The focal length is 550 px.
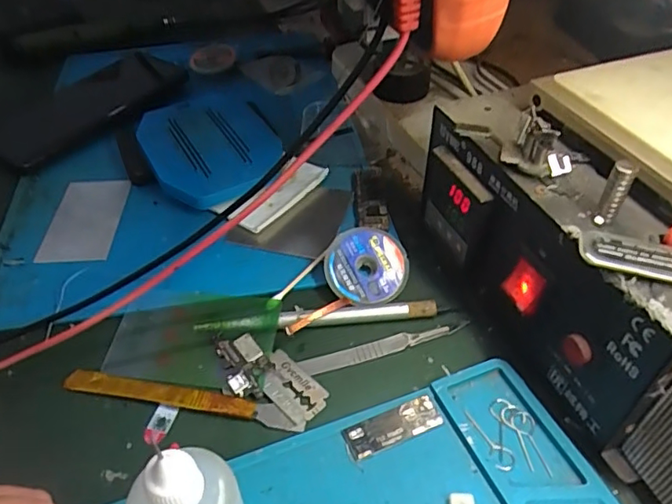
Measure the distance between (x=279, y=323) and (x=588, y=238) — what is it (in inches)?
5.91

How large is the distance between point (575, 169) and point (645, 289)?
0.221 feet

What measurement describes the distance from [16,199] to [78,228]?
101 mm

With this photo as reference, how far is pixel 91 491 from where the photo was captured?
22.9 cm

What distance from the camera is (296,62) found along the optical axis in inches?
19.98

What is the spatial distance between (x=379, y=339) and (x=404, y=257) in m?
0.050

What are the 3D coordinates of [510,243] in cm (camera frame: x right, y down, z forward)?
(8.0, -0.4, 25.6)

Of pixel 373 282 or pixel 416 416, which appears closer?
pixel 416 416

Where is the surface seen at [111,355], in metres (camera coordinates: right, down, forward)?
(-0.116, 0.054, 0.278)

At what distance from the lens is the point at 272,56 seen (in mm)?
494

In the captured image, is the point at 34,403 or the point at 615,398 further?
the point at 34,403

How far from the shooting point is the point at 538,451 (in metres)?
0.241

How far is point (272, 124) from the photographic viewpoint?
468mm

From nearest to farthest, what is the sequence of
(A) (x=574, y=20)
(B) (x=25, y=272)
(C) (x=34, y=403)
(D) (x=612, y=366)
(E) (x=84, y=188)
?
(D) (x=612, y=366), (C) (x=34, y=403), (B) (x=25, y=272), (E) (x=84, y=188), (A) (x=574, y=20)

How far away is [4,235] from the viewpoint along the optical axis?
1.113ft

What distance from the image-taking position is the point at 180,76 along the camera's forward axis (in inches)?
18.72

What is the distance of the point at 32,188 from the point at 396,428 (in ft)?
1.006

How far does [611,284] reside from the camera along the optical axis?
0.199 m

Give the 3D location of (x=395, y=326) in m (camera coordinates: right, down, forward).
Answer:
(0.031, 0.039, 0.289)

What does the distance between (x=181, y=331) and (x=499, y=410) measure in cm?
16.2

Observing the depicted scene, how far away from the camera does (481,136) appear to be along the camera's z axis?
0.260 m

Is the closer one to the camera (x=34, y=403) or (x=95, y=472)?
(x=95, y=472)

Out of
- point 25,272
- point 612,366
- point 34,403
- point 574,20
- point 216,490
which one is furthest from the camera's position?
point 574,20
